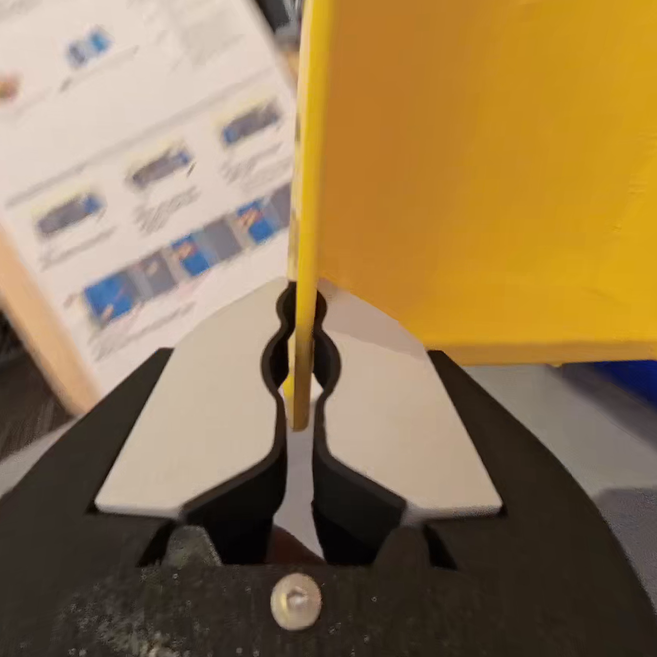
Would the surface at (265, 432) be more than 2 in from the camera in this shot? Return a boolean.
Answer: true
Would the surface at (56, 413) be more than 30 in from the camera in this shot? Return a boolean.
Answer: true
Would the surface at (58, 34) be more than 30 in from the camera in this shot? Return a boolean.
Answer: false
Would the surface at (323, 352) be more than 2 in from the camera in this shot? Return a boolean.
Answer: true
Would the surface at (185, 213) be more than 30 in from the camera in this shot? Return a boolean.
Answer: false
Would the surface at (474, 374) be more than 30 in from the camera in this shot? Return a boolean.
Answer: false
